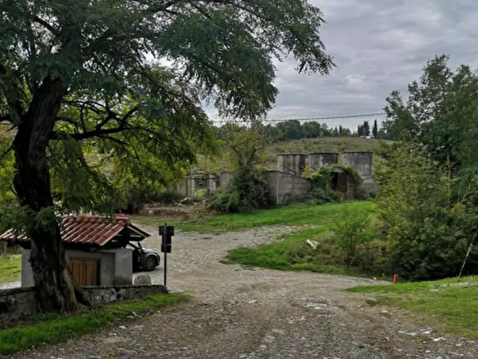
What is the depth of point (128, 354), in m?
7.17
